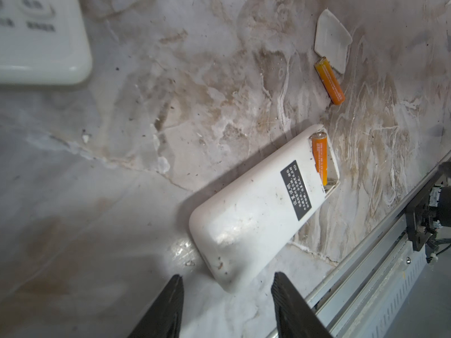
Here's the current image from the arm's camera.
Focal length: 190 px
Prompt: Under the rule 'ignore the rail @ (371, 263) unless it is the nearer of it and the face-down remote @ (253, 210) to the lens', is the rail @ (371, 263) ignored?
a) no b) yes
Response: b

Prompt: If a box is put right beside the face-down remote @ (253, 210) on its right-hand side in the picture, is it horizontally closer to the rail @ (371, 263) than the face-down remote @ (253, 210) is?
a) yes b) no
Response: a

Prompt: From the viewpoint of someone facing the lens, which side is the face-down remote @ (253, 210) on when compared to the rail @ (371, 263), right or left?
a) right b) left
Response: a

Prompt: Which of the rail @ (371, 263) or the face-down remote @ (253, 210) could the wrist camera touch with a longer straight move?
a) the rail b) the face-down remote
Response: a

